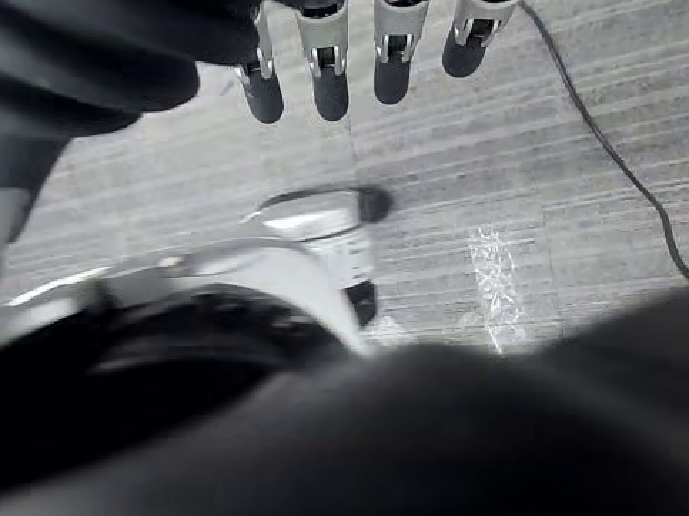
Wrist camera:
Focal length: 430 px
Prompt: Which of the surface at 164,140 and the surface at 203,488 is at the greater distance from the camera?
Response: surface at 164,140

Prompt: What's the depth of the surface at 471,281 in this frame (centimeters)?
Response: 64

Prompt: Can you tell how far the surface at 616,436 is from the camera (centimeters)?
Response: 7

Prompt: Say the depth of the surface at 93,368. Use centimeters.
Response: 15

Prompt: How distant is the surface at 253,352 from the surface at 203,488 (centimeters)?
Response: 7

Prompt: Give me the depth of the surface at 604,148. Use centimeters.
Response: 59

